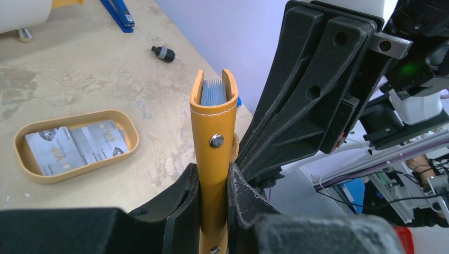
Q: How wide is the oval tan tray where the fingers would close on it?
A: 0.11 m.
